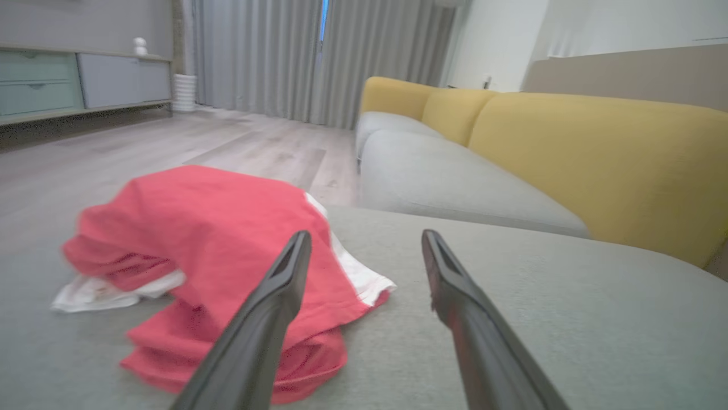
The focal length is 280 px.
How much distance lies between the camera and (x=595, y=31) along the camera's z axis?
4.953 ft

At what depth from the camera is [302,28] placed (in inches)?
122.92

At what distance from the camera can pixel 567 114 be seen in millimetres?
935

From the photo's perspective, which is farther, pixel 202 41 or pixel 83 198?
pixel 202 41

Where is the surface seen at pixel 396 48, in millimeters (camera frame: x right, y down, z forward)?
(374, -2006, 3251)

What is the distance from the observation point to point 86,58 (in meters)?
1.521

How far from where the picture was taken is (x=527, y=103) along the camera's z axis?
3.909ft

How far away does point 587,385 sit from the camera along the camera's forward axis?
0.687 ft

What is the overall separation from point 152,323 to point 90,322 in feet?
0.224

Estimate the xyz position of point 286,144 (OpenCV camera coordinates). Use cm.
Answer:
(-64.2, -60.9, 230.1)

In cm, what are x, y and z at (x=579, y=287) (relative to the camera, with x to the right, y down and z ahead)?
(26.0, 8.3, 32.9)

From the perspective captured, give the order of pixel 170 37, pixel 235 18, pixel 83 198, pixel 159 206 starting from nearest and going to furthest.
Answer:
1. pixel 159 206
2. pixel 83 198
3. pixel 170 37
4. pixel 235 18

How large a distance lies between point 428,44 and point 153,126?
2971mm

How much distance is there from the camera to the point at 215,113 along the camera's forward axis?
3.008 meters

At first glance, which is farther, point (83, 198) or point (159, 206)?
point (83, 198)

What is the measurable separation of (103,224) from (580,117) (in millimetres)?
1169

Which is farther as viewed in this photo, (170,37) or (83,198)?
(170,37)

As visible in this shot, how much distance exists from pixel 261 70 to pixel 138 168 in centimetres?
244.0

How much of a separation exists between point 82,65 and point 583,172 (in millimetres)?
2512

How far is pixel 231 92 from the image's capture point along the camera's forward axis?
335.2cm

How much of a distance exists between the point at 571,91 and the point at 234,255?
1698mm

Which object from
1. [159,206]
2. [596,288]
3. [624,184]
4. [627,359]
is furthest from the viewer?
[624,184]

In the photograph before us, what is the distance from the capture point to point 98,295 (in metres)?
0.197
